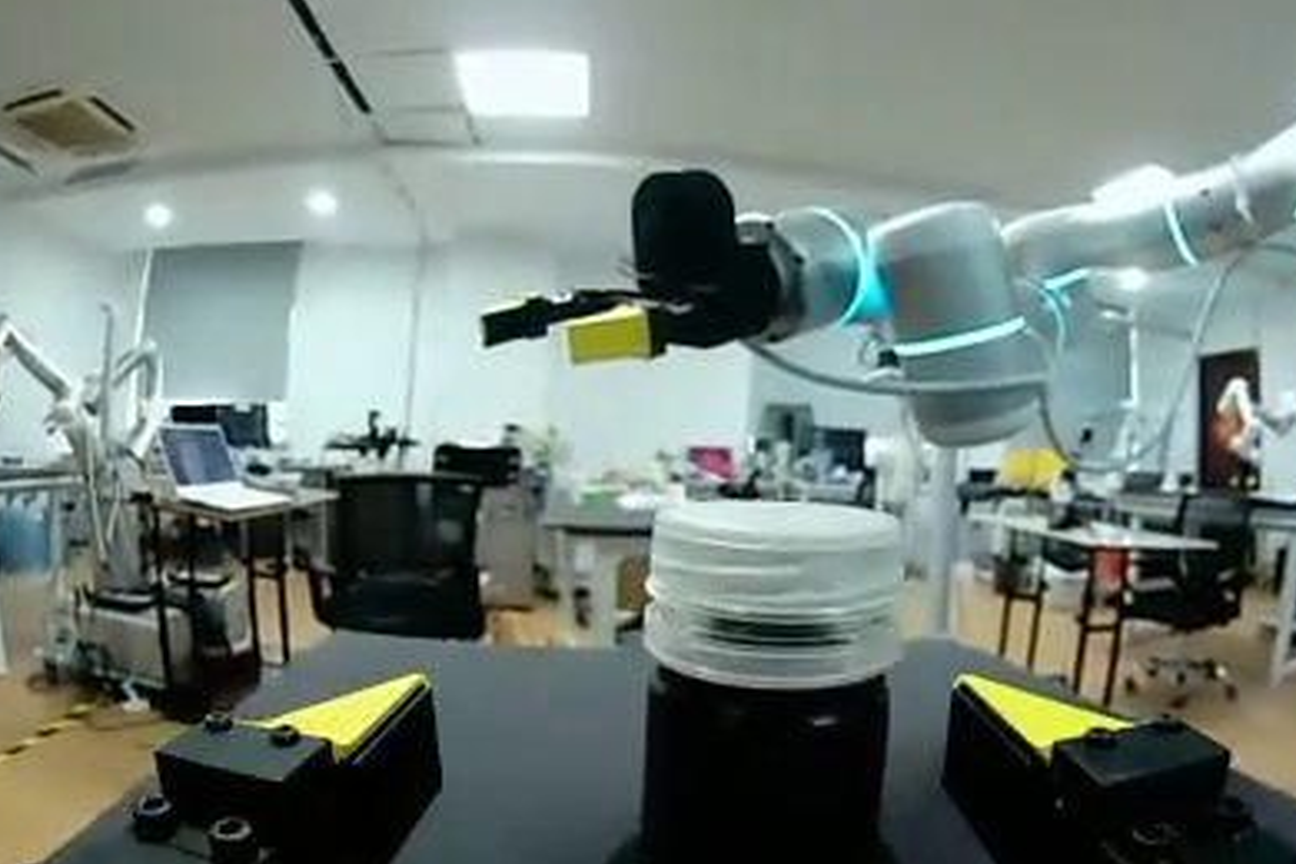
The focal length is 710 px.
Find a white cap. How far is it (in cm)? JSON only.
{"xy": [769, 593], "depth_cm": 9.1}
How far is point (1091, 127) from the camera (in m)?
2.381
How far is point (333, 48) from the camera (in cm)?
195.9
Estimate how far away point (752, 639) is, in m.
0.091
